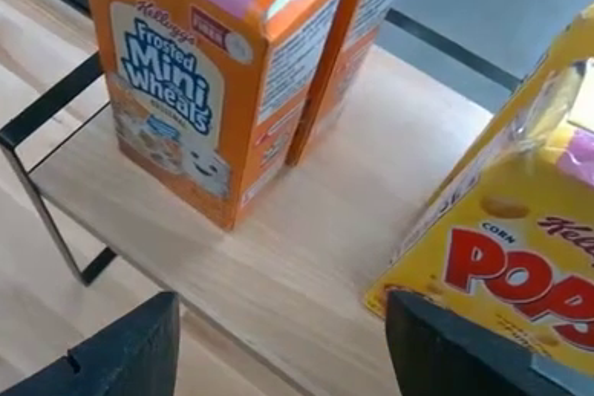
Query: Would the yellow cereal box @ 564,245 appear on the right or left if this photo were shown unmirrored?
Result: right
Query: To find the yellow cereal box @ 564,245 in a copy of this photo rotated 180 degrees, should you look on the left or right?
Result: left
